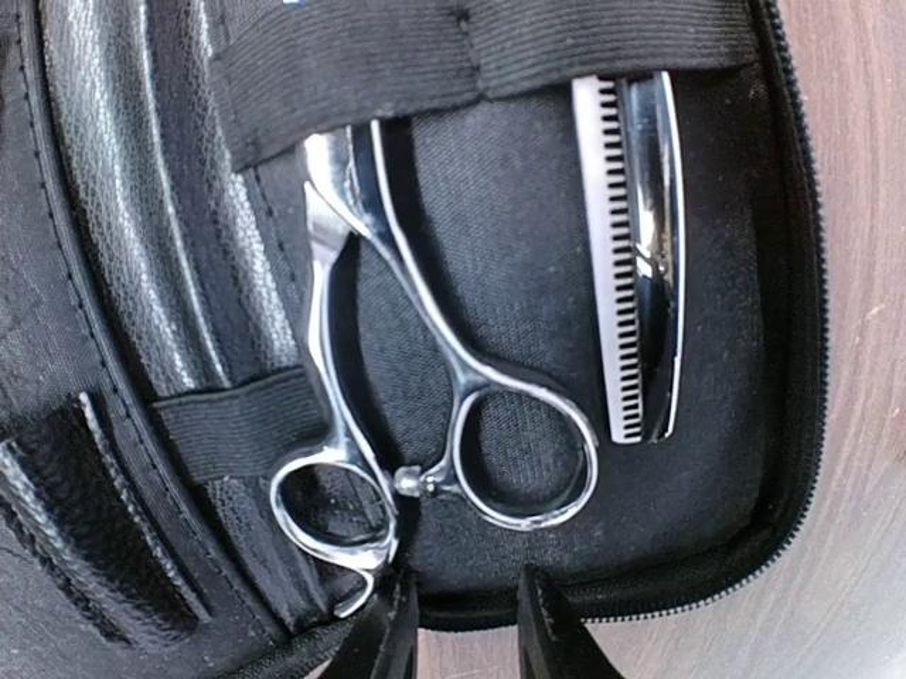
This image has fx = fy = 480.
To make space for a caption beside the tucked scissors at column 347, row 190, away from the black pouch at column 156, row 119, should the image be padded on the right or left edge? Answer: right
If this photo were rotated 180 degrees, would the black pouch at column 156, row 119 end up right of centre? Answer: yes
